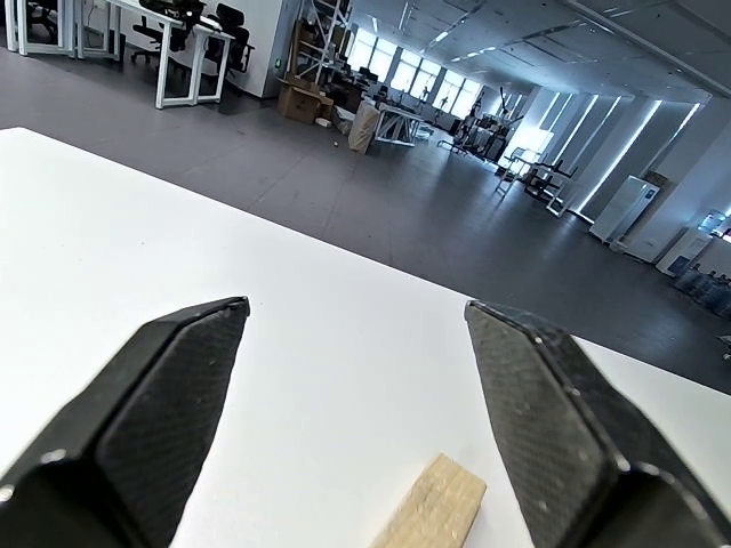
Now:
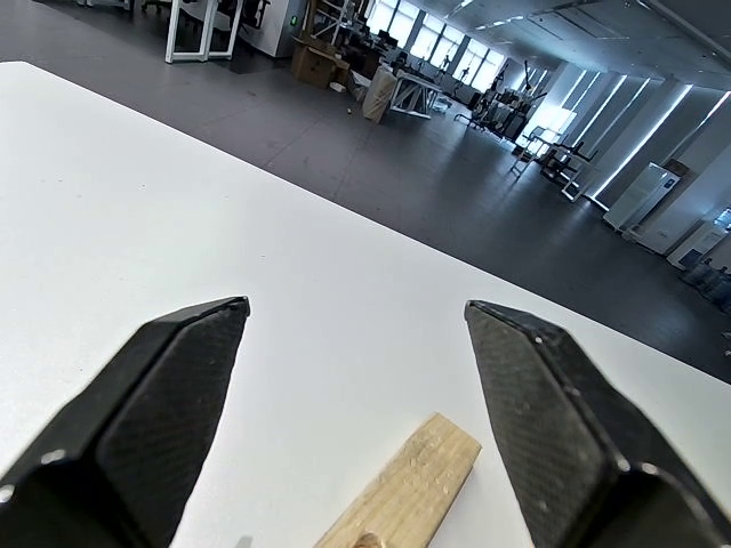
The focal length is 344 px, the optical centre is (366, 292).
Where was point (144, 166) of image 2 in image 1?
[142, 223]
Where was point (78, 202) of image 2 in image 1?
[80, 265]
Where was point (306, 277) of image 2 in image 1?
[304, 322]
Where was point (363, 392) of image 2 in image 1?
[367, 436]
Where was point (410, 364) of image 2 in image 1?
[411, 403]
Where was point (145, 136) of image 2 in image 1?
[142, 193]
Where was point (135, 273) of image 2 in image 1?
hidden
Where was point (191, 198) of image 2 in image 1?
[189, 251]
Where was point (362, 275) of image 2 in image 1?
[358, 314]
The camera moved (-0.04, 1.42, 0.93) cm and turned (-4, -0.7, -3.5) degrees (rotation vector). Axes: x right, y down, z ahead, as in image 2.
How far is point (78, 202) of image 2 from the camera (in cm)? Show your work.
Match in image 1: (80, 265)
Lens distortion: small
Without the rotation = (80, 265) rotated by (4, 0.7, 3.5) degrees = (87, 224)
Parallax in y = 224 - 202 = 22 px
Pixels from centre = 224 - 292 = -68 px
Depth = (focal length × move down - pixels from centre × move ahead) / parallax = (344 × 1.42 - (-68) × 0.93) / 22 = (488.48 - (-63.24)) / 22 = 551.72 / 22 = 25.1 cm
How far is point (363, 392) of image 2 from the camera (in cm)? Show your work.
Match in image 1: (367, 436)
Lens distortion: small
Without the rotation = (367, 436) rotated by (4, 0.7, 3.5) degrees = (363, 408)
Parallax in y = 408 - 392 = 16 px
Pixels from centre = 408 - 292 = 116 px
Depth = (focal length × move down - pixels from centre × move ahead) / parallax = (344 × 1.42 - 116 × 0.93) / 16 = (488.48 - 107.88) / 16 = 380.6 / 16 = 23.8 cm
